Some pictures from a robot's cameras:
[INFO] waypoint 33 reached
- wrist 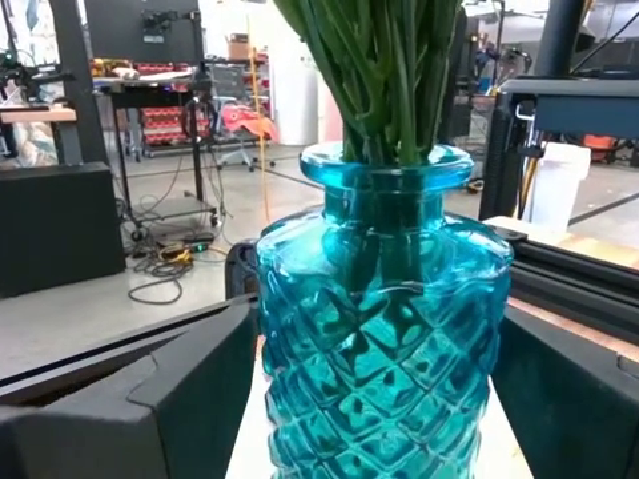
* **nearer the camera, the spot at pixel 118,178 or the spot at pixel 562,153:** The spot at pixel 562,153
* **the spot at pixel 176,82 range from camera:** 267.7 centimetres
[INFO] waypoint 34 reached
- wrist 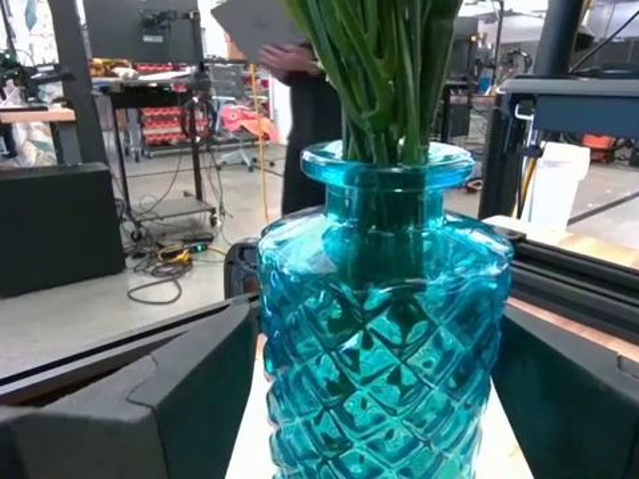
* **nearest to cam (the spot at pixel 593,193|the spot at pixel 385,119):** The spot at pixel 385,119
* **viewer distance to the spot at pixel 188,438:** 6.7 centimetres
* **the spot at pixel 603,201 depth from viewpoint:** 358.7 centimetres
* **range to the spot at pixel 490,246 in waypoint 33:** 8.8 centimetres
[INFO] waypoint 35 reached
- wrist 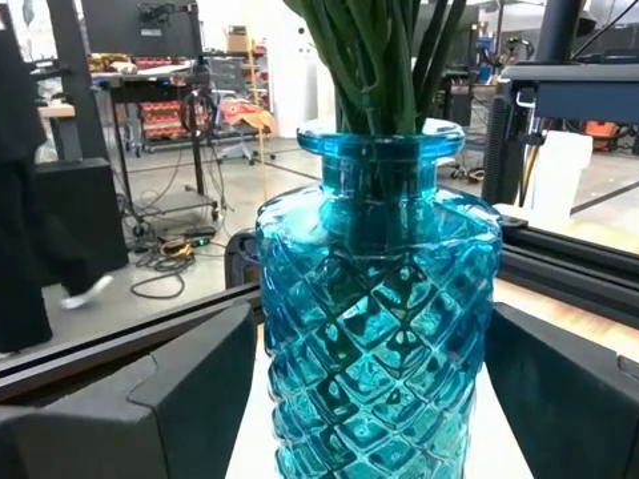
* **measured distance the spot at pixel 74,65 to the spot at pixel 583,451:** 300.6 centimetres
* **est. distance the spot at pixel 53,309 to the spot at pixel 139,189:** 156.8 centimetres
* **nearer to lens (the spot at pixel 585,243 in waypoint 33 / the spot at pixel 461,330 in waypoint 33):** The spot at pixel 461,330 in waypoint 33
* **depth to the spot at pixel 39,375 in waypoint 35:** 19.8 centimetres
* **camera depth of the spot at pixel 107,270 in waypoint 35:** 231.2 centimetres
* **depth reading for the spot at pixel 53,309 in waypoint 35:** 196.6 centimetres
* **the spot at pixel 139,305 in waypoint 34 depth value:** 201.9 centimetres
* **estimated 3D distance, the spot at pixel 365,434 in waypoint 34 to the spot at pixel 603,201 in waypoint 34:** 426.6 centimetres
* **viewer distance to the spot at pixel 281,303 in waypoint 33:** 8.7 centimetres
